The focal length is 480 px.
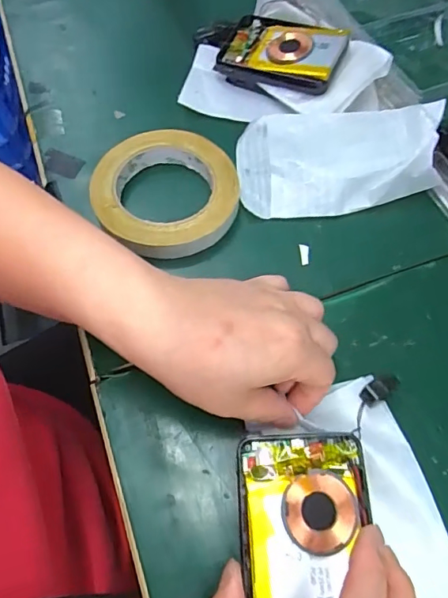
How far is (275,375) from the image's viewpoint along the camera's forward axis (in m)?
0.25

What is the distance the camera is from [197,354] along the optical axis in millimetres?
241

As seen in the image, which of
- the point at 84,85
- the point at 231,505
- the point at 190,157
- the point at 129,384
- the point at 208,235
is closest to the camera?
the point at 231,505

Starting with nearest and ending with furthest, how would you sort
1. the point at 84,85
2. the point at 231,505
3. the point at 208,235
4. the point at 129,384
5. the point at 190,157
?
the point at 231,505 < the point at 129,384 < the point at 208,235 < the point at 190,157 < the point at 84,85

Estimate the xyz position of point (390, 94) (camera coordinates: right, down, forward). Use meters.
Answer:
(0.153, -0.188, 0.435)

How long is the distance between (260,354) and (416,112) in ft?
0.82

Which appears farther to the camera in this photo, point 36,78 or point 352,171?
point 36,78

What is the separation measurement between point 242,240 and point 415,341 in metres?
0.15

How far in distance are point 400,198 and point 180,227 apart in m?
0.18

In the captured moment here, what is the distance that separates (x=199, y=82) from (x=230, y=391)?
1.061 ft

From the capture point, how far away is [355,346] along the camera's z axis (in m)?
0.33

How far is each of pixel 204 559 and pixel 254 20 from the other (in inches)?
17.84

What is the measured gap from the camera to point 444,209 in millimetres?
377

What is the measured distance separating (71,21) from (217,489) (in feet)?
1.56

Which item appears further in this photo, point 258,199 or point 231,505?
point 258,199

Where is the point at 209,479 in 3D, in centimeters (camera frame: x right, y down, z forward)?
(-0.9, 11.1, 29.3)

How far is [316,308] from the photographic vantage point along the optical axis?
301 millimetres

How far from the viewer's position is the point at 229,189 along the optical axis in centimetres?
37.0

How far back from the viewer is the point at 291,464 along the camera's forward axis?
0.899 feet

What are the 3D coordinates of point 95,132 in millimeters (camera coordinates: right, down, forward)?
(-116, -150, 427)

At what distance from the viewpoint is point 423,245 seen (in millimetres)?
363

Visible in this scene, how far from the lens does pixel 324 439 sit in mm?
280

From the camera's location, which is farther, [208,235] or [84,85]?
[84,85]
